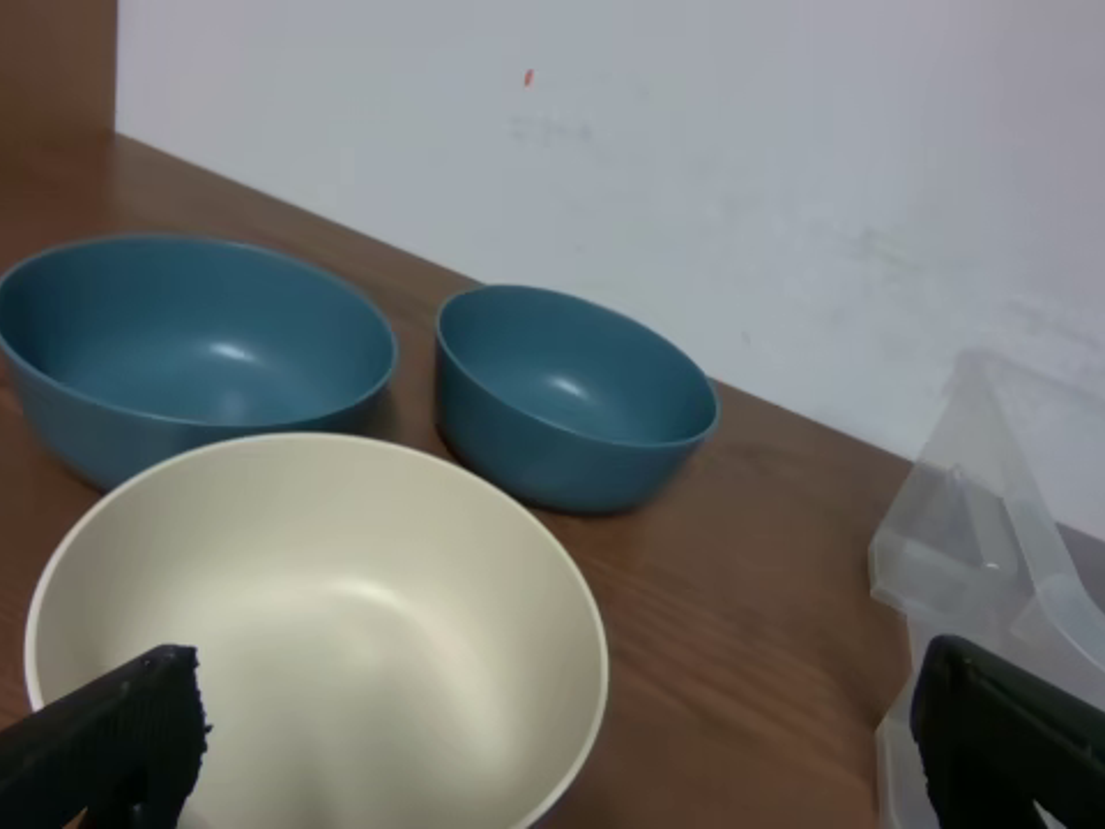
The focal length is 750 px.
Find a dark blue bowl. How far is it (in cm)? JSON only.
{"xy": [187, 344], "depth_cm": 41.0}
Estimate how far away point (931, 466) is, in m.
0.424
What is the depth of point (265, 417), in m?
0.397
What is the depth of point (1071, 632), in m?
0.219
